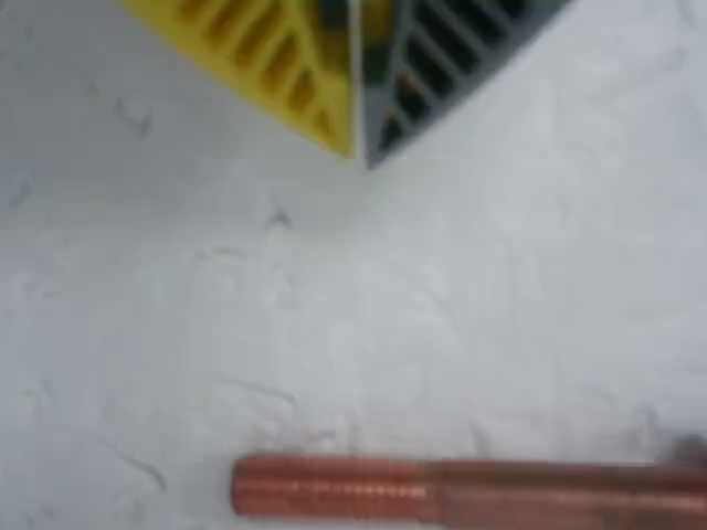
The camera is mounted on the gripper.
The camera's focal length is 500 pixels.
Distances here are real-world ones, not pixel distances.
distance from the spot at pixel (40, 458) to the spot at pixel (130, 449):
0.03m
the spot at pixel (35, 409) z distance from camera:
0.15m
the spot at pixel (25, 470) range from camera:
0.15m
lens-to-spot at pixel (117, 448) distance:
0.15m
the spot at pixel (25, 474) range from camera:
0.15m
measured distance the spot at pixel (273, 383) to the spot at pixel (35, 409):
0.07m
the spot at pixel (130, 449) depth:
0.15m
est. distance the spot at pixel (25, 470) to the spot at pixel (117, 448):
0.03m
